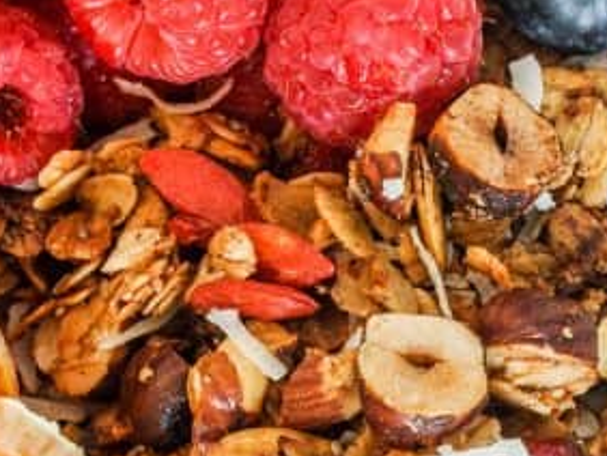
From the image, the width of the nut piece at pixel x=418, y=377 is estimated at 0.5 inches.
